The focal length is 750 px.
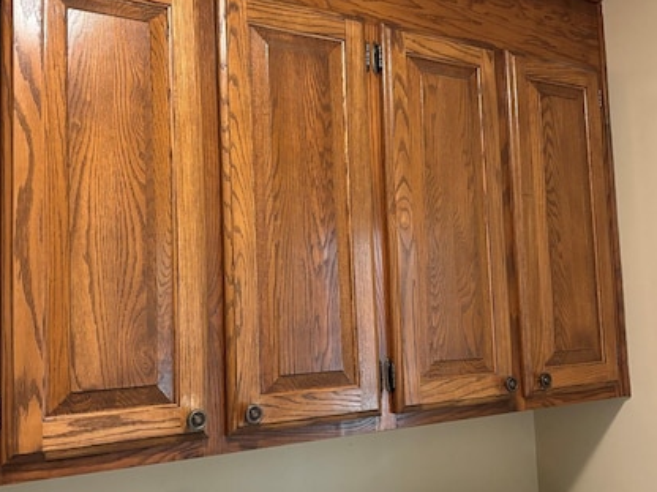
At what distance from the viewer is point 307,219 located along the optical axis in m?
1.34

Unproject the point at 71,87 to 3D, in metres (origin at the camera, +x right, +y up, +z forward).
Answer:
(-0.39, 0.24, 1.12)

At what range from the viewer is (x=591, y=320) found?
5.84 feet

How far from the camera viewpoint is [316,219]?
1349mm

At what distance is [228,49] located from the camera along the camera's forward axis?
4.17ft

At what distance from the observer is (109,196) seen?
113 centimetres

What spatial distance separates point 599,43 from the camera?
1.90 m

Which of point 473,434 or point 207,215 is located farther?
point 473,434

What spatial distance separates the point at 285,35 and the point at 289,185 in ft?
0.90

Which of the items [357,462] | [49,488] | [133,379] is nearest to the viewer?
[133,379]

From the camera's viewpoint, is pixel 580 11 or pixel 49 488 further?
pixel 580 11

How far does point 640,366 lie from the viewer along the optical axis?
6.01ft

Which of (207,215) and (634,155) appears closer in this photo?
(207,215)

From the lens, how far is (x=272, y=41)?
1334 millimetres

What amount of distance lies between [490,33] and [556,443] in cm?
109

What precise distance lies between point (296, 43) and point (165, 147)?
0.33 metres

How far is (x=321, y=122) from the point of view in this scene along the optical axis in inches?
54.1

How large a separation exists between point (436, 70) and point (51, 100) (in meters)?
0.80

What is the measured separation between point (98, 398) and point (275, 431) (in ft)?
1.05

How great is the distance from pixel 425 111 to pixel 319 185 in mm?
312

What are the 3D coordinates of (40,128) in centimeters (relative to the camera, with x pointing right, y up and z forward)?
(-42, 17, 108)

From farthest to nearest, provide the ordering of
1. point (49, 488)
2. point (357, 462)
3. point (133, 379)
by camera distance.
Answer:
point (357, 462) → point (49, 488) → point (133, 379)

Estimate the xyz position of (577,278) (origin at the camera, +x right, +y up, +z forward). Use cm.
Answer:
(57, -7, 176)
